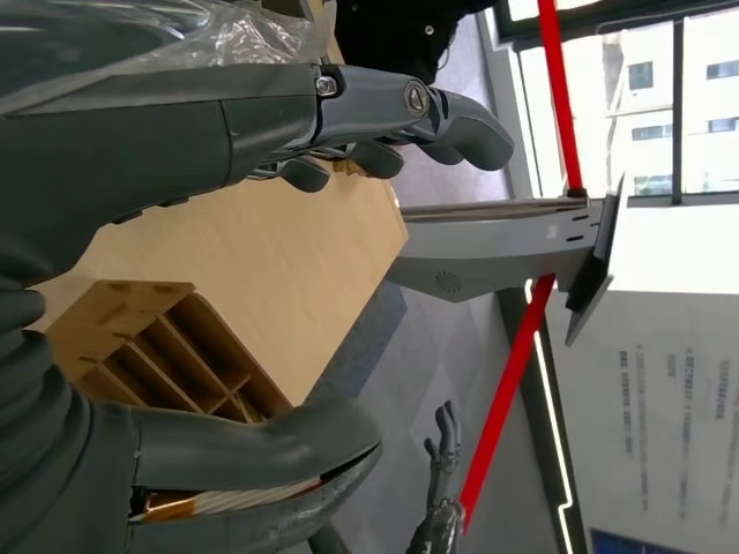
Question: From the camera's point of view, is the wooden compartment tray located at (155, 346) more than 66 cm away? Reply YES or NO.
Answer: NO

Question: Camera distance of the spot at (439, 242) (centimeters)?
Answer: That's 154.4 cm.

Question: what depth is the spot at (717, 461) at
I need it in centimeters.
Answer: Depth: 288.3 cm.

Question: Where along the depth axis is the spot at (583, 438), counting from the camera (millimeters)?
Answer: About 3238 mm.

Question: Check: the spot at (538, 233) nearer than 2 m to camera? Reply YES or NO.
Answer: YES

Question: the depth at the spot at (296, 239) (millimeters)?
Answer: Its depth is about 651 mm.

